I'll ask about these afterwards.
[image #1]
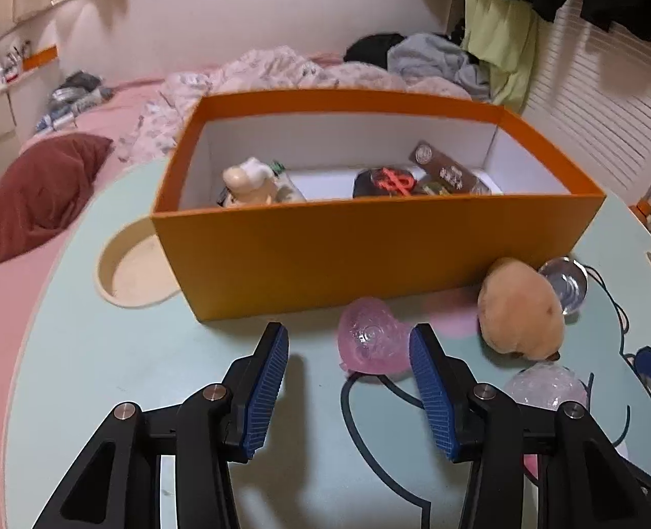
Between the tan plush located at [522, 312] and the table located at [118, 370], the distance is 19.1 cm.
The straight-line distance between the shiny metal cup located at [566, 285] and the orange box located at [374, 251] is 12.3 cm.
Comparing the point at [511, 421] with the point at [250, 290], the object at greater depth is the point at [250, 290].
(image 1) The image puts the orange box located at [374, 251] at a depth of 12.3 cm.
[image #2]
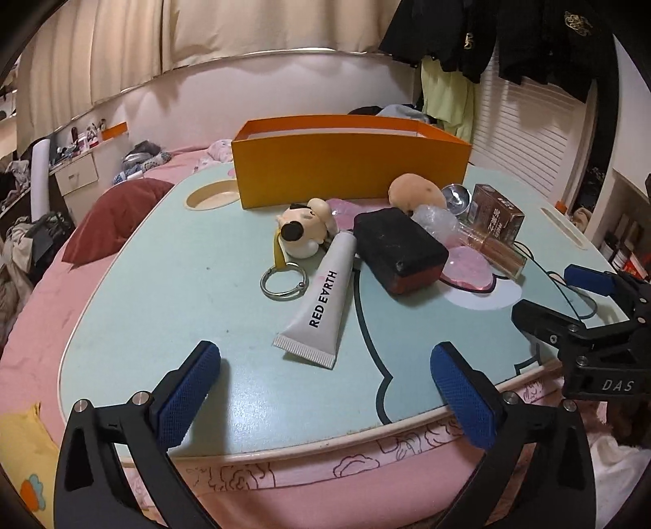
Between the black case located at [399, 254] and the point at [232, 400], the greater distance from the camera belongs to the black case located at [399, 254].
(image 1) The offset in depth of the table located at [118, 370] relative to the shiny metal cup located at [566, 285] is -2.2 cm.
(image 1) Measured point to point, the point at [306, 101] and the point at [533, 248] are 16.8 cm apart.
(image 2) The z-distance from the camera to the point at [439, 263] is 13.3 cm.
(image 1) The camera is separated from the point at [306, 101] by 18.9 cm.
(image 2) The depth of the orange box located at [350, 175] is 21.7 cm.
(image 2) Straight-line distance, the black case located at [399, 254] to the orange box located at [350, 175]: 12.0 cm.
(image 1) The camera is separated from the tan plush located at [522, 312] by 12.0 cm.
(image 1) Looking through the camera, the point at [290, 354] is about 13.7 cm away.
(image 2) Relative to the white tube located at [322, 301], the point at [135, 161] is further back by 94.1 cm.
